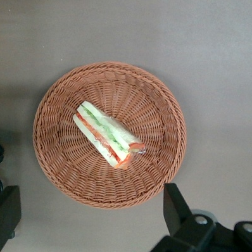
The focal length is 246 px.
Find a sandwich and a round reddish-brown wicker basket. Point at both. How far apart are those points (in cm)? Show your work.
Sandwich: at (107, 134), depth ~ 42.4 cm
Round reddish-brown wicker basket: at (59, 107), depth ~ 49.2 cm
Gap across the image ~ 11.2 cm
Depth gap = 49.2 - 42.4 = 6.8 cm
Total distance = sqrt(gap across the image**2 + depth gap**2) = sqrt(11.2**2 + 6.8**2) = 13.1 cm
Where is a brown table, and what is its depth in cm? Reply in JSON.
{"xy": [189, 18], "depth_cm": 48.6}
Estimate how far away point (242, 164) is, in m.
0.54
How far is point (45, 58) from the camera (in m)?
0.50
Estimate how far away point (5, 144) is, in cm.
53.2
